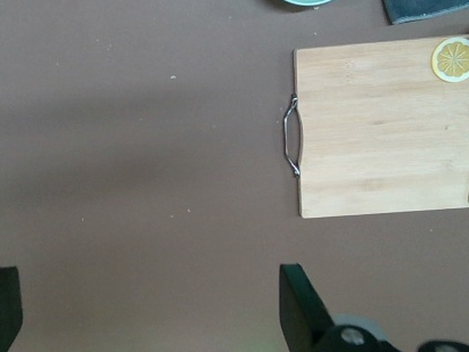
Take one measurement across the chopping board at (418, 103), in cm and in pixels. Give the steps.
Actual span: about 23.6 cm
Edges: (416, 40), (423, 210)
Apparent span = sqrt((423 - 416)^2 + (210 - 40)^2) = 170 px
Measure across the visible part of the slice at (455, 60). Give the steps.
Actual span: about 5.6 cm
Edges: (455, 38), (455, 81)
Apparent span = 81 - 38 = 43 px
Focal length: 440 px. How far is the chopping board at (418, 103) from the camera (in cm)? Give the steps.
Depth = focal length * actual span / apparent span = 440 * 23.6 / 170 = 61.1 cm
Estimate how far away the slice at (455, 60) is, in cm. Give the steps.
Depth = focal length * actual span / apparent span = 440 * 5.6 / 43 = 57.3 cm
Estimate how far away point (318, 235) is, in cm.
63.2
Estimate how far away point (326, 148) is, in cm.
60.0
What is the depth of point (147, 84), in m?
0.600
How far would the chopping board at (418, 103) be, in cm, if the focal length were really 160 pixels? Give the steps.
Depth = focal length * actual span / apparent span = 160 * 23.6 / 170 = 22.2 cm
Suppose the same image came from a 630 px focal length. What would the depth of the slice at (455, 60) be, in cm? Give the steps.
Depth = focal length * actual span / apparent span = 630 * 5.6 / 43 = 82.0 cm
